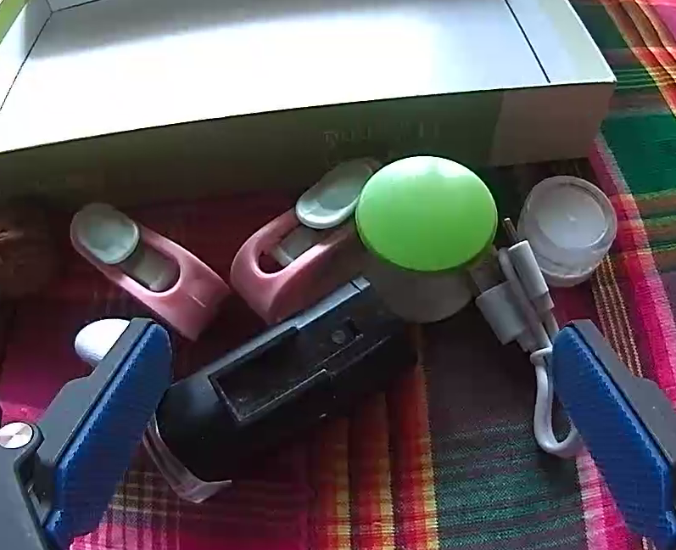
deeper of point (x=288, y=42) and point (x=244, y=281): point (x=288, y=42)
Euclidean distance point (x=244, y=281) to point (x=628, y=47): 184 millimetres
point (x=458, y=541) camera distance: 111 millimetres
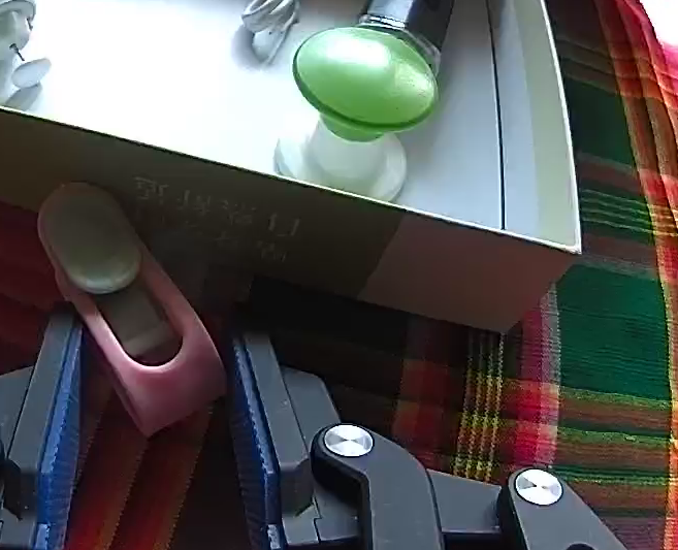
deeper of point (x=353, y=1) and point (x=39, y=180): point (x=353, y=1)
Euclidean distance point (x=321, y=521) to point (x=353, y=1): 166 millimetres
point (x=78, y=33) camera distance: 164 millimetres
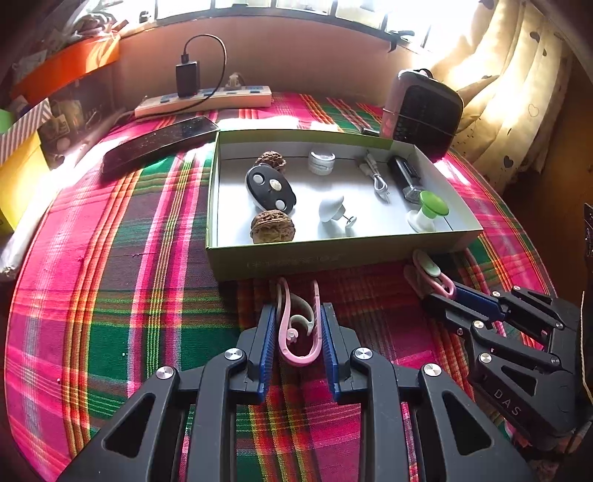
deeper of point (x=482, y=156) and point (x=149, y=168): point (x=482, y=156)
Euclidean distance point (x=358, y=222) to point (x=357, y=78): 490 millimetres
point (x=357, y=78) camera distance: 436 millimetres
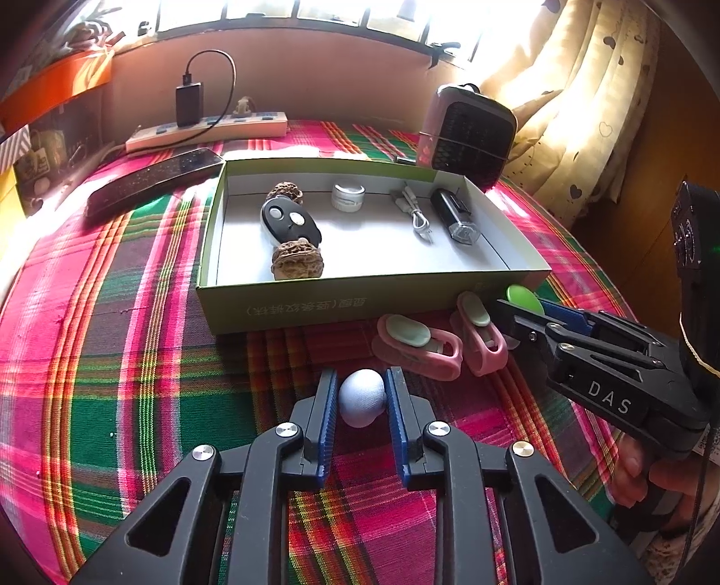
deeper of point (x=418, y=404) and point (x=425, y=233): point (x=425, y=233)
Euclidean distance point (x=153, y=346) to point (x=185, y=293): 38 millimetres
point (x=224, y=210) camera distance: 193 millimetres
